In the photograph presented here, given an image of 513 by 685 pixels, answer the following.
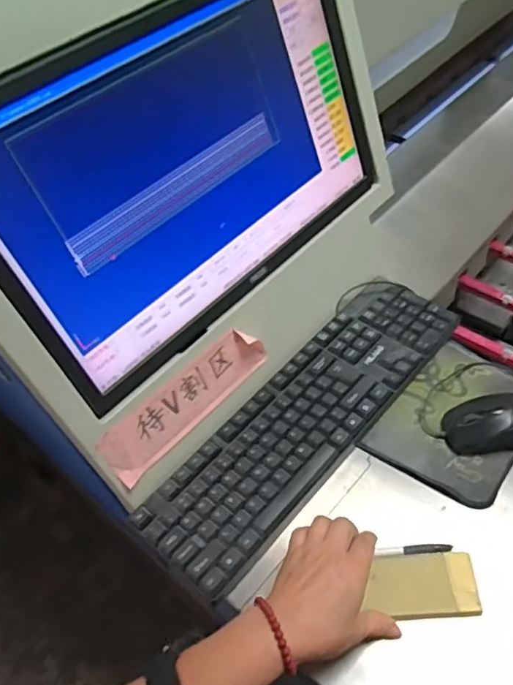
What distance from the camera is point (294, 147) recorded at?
0.60m

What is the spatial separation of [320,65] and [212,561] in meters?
0.52

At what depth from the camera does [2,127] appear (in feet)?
1.33

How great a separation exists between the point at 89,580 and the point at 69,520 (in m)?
0.17

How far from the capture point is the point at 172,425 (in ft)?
1.84

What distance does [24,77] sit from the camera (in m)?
0.41

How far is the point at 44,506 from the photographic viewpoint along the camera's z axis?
1.59 meters

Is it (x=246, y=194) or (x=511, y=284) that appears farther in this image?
(x=511, y=284)

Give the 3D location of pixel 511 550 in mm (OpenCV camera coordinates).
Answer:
(237, 193, 497)

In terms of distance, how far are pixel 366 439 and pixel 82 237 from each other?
0.35m

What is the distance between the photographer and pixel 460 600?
46.1cm

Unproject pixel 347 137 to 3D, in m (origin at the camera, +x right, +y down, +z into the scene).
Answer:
(0.107, -0.240, 0.650)

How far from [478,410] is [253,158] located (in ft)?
1.15

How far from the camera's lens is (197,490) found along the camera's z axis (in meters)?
0.55

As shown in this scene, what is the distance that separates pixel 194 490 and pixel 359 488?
0.17 metres

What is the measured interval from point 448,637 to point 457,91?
1181 millimetres

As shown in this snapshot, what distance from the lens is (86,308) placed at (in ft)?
1.58

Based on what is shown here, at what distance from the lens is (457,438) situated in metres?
0.57

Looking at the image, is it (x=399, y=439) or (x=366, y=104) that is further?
(x=366, y=104)

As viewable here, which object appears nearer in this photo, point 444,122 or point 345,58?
point 345,58

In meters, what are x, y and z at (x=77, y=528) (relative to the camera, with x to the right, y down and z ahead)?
(-0.485, 0.505, 1.487)

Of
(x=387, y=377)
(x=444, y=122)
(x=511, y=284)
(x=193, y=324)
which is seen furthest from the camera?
(x=444, y=122)

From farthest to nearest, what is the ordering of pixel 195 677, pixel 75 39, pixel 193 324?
pixel 193 324
pixel 75 39
pixel 195 677
